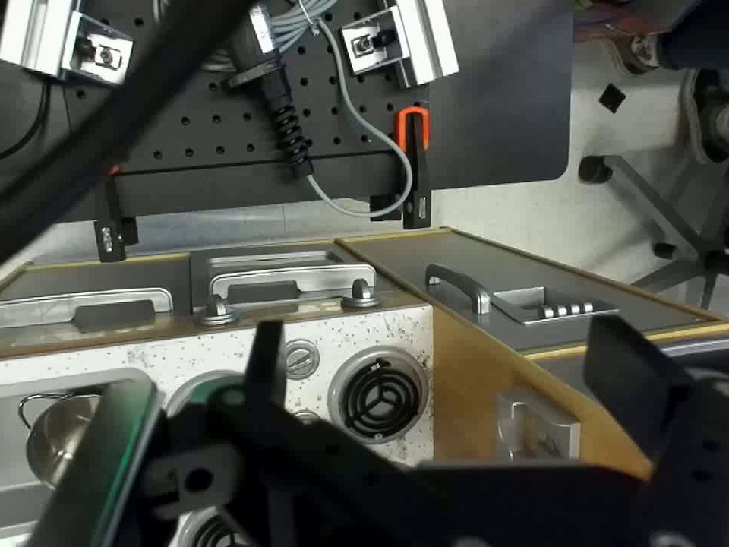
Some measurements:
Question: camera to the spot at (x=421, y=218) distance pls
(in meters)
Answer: It's 0.691 meters away.

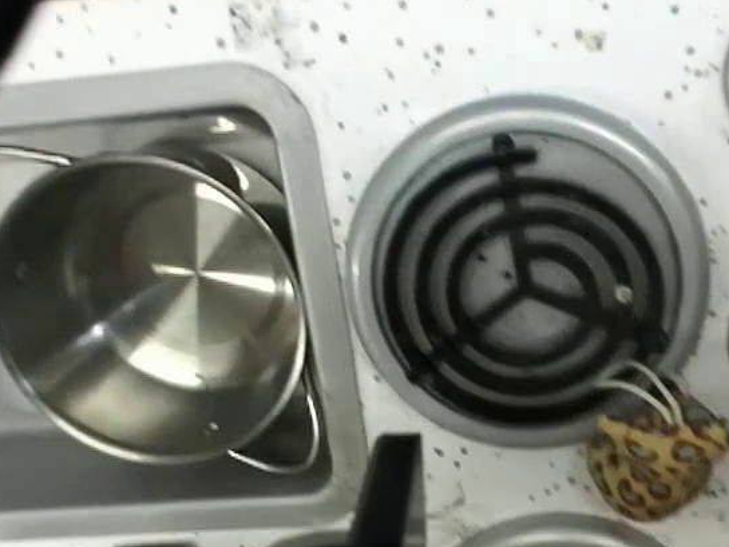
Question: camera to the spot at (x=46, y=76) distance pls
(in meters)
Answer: It's 0.394 meters away.

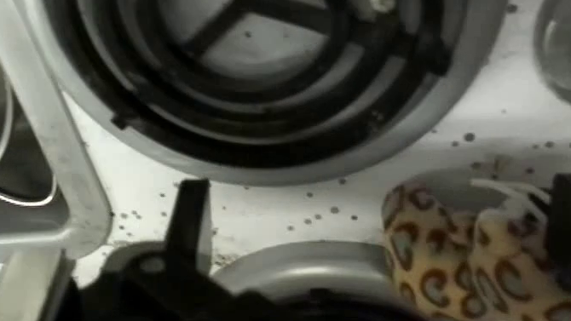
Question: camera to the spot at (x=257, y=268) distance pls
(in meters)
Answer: It's 0.232 meters away.

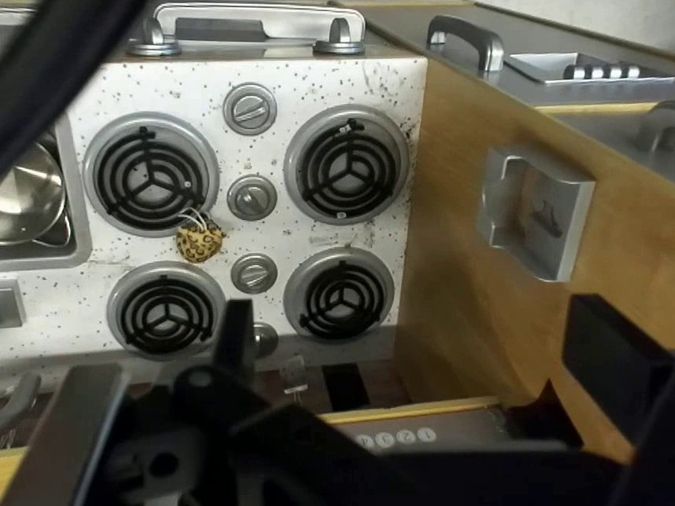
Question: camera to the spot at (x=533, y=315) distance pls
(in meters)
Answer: It's 0.423 meters away.

